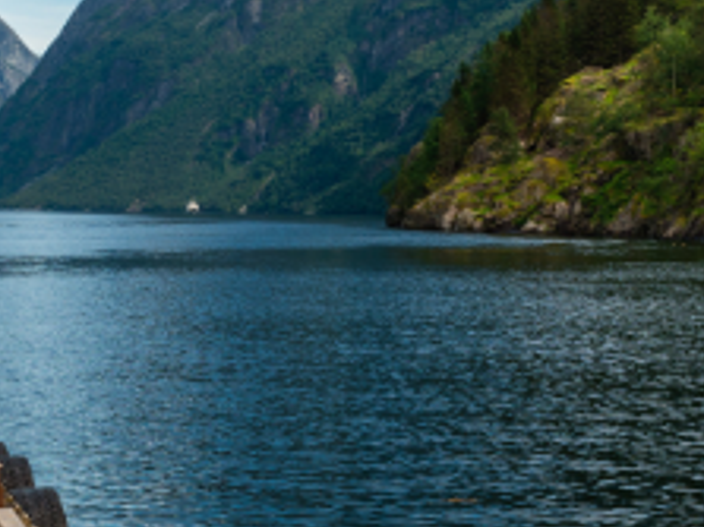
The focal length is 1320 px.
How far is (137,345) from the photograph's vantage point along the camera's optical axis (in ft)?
184

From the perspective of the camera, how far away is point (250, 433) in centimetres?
3616

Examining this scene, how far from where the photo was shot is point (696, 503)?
29404 mm

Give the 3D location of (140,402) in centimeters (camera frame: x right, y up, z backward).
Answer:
(-665, -436, -4103)

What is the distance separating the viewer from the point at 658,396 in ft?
144

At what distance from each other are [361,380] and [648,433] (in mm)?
11965

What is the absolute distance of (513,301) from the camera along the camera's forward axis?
76536mm

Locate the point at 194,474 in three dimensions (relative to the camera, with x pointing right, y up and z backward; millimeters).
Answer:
(-3708, -4881, -30625)

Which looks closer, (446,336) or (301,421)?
(301,421)

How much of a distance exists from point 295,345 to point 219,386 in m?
12.5

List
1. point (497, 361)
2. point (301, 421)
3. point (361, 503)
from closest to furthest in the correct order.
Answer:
point (361, 503)
point (301, 421)
point (497, 361)

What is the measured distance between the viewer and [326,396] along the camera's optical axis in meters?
43.2

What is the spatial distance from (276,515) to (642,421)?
15608mm

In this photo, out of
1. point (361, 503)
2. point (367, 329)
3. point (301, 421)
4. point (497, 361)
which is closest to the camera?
point (361, 503)

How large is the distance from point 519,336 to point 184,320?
56.7 ft

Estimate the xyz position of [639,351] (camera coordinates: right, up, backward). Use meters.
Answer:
(10.78, -3.36, -54.95)

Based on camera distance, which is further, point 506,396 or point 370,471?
point 506,396

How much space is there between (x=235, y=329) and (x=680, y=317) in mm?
21337

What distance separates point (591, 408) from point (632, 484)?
1054 cm

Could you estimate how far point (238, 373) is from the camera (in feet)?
158

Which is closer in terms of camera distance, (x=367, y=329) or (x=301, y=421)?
(x=301, y=421)

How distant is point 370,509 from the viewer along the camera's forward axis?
27.9m

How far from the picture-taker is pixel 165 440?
34875 millimetres
